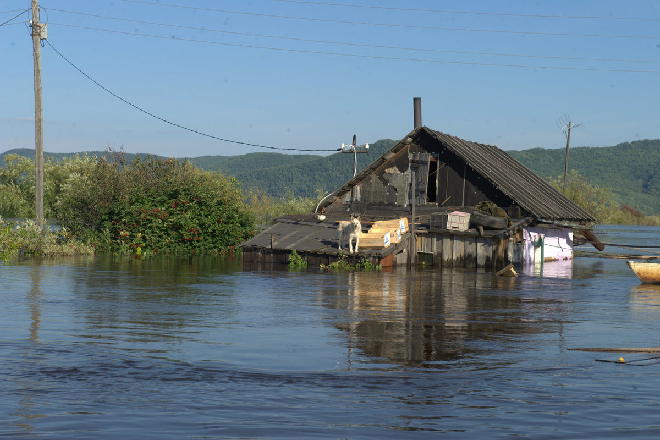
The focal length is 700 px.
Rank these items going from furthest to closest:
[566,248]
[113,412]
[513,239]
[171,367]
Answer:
[566,248] > [513,239] > [171,367] > [113,412]

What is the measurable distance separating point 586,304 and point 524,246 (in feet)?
48.1

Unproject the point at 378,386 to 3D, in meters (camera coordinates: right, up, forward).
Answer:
(0.61, -2.11, 8.94)

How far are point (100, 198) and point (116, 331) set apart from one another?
28093 millimetres

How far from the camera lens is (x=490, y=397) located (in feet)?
28.0

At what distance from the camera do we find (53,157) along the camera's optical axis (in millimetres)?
67312

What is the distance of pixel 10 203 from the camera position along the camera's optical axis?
260 feet

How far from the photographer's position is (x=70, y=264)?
95.2 ft

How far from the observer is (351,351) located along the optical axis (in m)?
11.1

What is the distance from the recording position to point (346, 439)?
273 inches

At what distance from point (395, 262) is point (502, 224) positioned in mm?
4822

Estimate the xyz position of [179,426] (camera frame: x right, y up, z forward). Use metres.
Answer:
(-1.55, -2.12, 7.24)

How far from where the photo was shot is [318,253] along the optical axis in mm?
30062

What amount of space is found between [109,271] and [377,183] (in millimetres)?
15068

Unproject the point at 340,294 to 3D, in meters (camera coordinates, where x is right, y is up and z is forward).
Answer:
(0.30, -2.06, 19.47)

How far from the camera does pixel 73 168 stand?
6050 cm

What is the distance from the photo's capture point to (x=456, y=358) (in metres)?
10.7

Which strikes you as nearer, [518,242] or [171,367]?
[171,367]

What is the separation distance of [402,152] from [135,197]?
14410 millimetres

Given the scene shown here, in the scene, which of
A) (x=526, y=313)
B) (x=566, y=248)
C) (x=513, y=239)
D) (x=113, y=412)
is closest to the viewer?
(x=113, y=412)

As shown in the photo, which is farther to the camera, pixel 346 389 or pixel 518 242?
pixel 518 242

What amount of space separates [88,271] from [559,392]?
20.5m

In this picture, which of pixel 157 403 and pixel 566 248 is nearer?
pixel 157 403
